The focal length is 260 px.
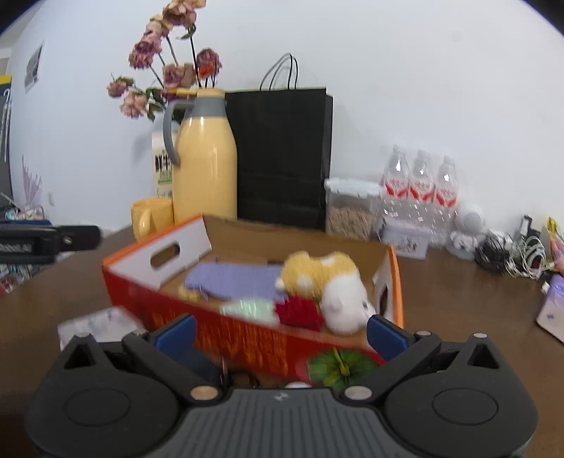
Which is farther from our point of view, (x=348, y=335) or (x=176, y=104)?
(x=176, y=104)

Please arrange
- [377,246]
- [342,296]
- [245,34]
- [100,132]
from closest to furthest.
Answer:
[342,296], [377,246], [245,34], [100,132]

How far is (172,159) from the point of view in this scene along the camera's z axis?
0.441 meters

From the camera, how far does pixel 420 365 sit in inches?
2.66

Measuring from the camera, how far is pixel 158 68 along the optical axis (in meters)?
0.646

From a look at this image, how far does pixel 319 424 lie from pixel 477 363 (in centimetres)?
6.7

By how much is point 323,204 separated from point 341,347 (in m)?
0.428

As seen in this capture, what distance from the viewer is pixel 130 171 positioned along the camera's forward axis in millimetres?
838

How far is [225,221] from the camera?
442mm

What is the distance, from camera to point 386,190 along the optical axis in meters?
0.552

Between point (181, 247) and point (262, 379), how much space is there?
0.262 metres

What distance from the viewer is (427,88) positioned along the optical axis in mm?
467

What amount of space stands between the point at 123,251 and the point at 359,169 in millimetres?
545

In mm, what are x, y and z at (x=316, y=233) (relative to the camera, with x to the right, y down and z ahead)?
(52, -32, 399)

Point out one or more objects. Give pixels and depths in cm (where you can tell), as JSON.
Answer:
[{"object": "pale green packet", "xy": [247, 308]}, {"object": "purple cloth pouch", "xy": [233, 280], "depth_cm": 37.3}, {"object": "open orange cardboard box", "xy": [148, 282]}, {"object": "clear wrapper", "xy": [95, 324]}]

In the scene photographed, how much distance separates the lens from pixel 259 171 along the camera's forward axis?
57.8 cm

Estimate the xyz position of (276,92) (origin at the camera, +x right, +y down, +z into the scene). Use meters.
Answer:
(-0.013, -0.355, 0.498)

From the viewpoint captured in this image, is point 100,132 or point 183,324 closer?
point 183,324
